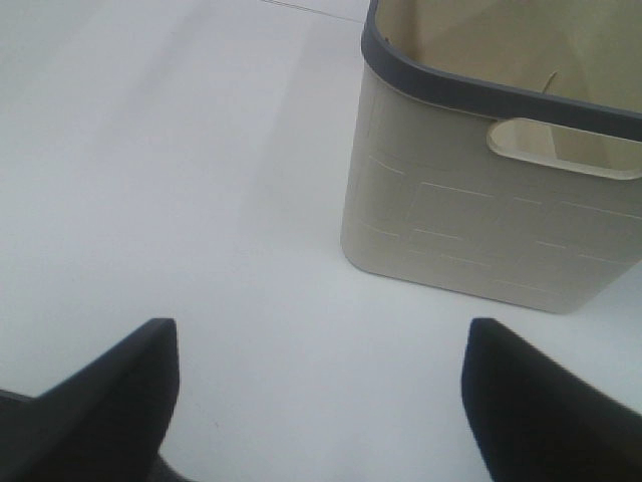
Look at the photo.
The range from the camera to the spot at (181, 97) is 0.554 m.
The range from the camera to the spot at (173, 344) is 0.114 m.
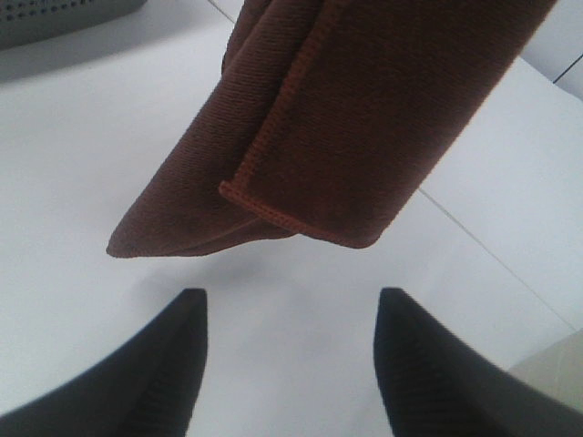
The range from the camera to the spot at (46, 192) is 0.344 m.
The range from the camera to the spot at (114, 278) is 0.329 m.
